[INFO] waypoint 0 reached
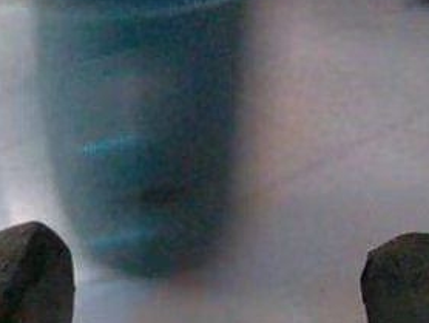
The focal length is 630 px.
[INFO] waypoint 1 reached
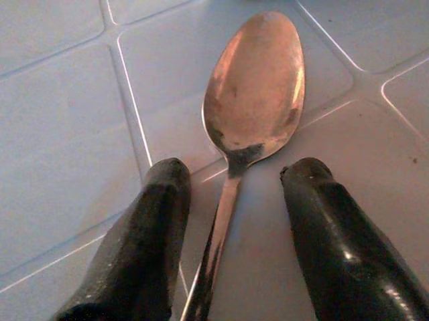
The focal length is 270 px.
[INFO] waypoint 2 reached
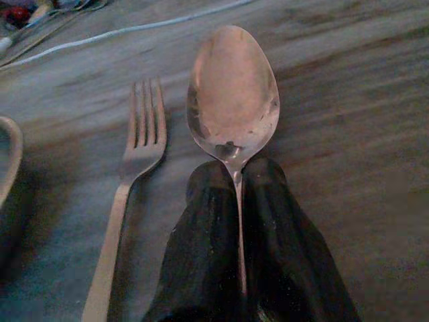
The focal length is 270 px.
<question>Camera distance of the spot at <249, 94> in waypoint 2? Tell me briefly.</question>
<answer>Close to 12.1 centimeters.</answer>
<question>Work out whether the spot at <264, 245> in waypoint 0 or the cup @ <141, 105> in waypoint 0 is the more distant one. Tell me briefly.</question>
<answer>The spot at <264, 245> in waypoint 0.</answer>
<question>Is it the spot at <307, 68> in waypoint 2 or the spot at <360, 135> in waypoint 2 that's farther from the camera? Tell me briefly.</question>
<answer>The spot at <307, 68> in waypoint 2, by depth.</answer>
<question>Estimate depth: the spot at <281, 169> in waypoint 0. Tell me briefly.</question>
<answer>Maybe 25.7 centimeters.</answer>
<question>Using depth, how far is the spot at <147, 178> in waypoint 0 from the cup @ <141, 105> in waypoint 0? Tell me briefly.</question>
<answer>I'd say 2.2 centimeters.</answer>
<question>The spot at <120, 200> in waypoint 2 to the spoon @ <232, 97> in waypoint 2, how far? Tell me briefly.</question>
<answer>Roughly 6.5 centimeters.</answer>
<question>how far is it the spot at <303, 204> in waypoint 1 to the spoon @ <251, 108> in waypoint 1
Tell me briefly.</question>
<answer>They're about 5.0 centimeters apart.</answer>
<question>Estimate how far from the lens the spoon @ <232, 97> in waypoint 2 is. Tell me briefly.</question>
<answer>That's 12.2 centimeters.</answer>
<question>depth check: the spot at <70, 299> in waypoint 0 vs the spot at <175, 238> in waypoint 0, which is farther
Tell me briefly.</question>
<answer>The spot at <175, 238> in waypoint 0 is further away.</answer>
